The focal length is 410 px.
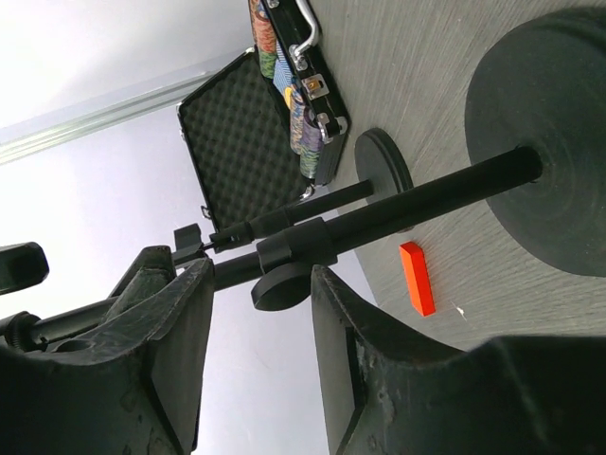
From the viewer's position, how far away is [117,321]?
0.088 meters

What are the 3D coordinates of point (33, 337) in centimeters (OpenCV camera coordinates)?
(-12.4, 5.1, 17.7)

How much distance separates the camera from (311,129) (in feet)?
1.616

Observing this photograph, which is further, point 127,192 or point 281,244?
point 127,192

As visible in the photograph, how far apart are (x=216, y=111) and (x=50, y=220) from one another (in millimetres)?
408

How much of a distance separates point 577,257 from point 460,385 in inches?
7.21

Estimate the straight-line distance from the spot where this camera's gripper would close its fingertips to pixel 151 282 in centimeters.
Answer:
5.0

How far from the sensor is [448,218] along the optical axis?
0.331m

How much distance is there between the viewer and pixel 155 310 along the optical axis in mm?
96

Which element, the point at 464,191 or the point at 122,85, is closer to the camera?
the point at 464,191

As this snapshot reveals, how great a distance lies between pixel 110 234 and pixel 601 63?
80.4 cm

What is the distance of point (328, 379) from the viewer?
105 mm

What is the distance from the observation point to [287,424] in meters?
0.700

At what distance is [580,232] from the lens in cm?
18.3

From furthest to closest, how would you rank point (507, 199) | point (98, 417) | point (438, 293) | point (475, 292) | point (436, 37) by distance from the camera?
point (438, 293)
point (475, 292)
point (436, 37)
point (507, 199)
point (98, 417)

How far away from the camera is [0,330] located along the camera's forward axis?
173 mm

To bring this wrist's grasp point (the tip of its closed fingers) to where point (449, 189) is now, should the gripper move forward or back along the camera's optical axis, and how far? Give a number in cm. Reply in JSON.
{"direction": "forward", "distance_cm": 2.8}

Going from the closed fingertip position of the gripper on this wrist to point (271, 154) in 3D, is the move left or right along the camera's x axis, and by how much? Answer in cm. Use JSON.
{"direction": "left", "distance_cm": 4.2}

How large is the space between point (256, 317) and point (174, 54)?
21.30 inches

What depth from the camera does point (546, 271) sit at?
0.239 meters

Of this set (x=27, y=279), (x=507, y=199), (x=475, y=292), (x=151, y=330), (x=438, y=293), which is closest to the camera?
(x=151, y=330)

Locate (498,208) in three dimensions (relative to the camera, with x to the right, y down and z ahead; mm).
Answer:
(104, -10, 227)

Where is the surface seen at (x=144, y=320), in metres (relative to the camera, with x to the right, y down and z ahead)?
(-0.036, 0.021, 0.089)

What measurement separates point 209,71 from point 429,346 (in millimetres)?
885

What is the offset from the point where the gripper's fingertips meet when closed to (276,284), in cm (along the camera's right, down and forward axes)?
(0.5, 0.5, 1.0)

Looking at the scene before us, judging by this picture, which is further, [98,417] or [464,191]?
[464,191]

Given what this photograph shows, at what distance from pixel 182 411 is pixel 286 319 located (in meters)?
0.659
